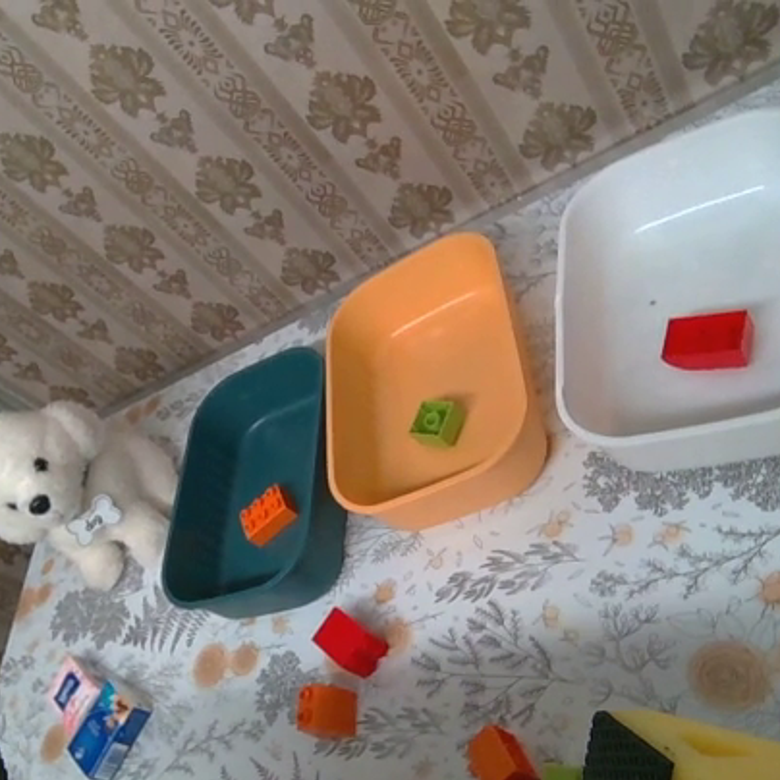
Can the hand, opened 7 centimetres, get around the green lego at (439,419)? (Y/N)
Y
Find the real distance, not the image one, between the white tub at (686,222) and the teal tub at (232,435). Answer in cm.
43.9 centimetres
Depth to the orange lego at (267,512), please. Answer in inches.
26.7 inches
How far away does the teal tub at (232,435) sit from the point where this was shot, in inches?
30.3 inches
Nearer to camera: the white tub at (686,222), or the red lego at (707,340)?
The red lego
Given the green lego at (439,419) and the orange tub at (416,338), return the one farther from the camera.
The orange tub
